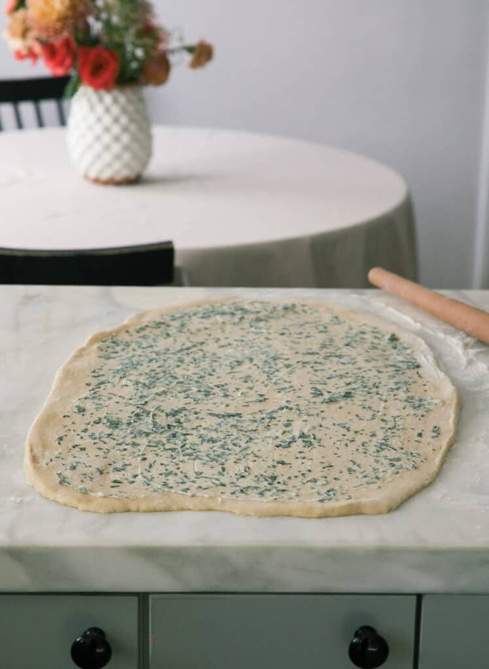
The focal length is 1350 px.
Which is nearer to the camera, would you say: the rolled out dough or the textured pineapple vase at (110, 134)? The rolled out dough.
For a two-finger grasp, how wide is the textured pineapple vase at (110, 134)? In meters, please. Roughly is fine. Around 0.2 m.
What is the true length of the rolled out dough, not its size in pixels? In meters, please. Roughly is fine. Around 0.5 m.
